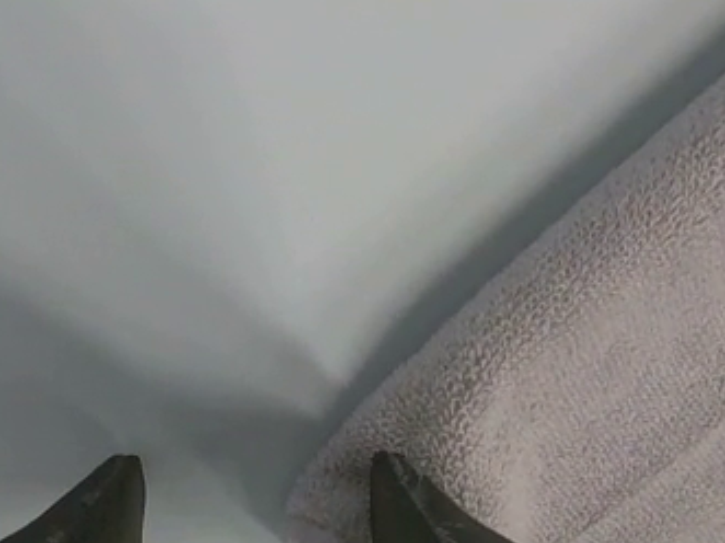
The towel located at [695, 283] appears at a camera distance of 18 centimetres.
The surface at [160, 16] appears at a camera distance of 12 centimetres.
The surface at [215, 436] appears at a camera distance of 15 centimetres.
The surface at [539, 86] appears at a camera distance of 15 centimetres.
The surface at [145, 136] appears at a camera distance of 13 centimetres.
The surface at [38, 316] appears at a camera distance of 13 centimetres.
